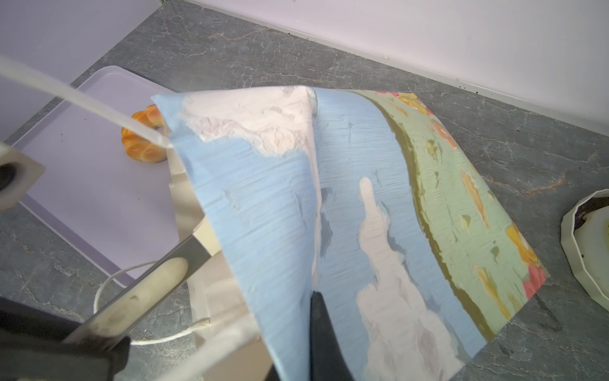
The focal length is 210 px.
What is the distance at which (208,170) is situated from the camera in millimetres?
75

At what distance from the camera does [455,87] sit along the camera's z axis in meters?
0.384

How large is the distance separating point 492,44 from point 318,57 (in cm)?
29.0

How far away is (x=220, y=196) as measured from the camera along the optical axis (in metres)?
0.072

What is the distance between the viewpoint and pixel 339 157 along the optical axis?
11.6cm

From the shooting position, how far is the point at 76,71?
0.455 metres

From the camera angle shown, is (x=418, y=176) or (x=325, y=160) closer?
(x=325, y=160)

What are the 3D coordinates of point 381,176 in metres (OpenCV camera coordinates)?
(0.043, -0.003, 0.124)

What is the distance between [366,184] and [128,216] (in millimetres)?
364

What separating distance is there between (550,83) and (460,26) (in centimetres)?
17.3

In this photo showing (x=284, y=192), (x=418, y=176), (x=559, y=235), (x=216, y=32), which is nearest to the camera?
(x=284, y=192)

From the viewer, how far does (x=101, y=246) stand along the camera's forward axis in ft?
1.001

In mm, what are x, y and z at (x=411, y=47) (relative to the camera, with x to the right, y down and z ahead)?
(195, -238, 401)

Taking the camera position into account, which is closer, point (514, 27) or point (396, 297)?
point (396, 297)

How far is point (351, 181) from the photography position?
117 mm

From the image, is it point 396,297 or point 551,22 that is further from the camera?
point 551,22

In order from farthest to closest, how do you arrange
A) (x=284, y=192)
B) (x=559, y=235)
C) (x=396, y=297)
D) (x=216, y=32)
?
(x=216, y=32) > (x=559, y=235) > (x=396, y=297) > (x=284, y=192)

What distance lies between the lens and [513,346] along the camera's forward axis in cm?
24.1

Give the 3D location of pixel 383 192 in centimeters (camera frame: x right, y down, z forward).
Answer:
(4.3, 0.5, 12.2)

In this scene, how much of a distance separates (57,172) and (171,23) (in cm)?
38.4

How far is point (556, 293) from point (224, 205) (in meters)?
0.397

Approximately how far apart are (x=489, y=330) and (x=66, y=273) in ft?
1.547

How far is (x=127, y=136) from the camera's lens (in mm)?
346
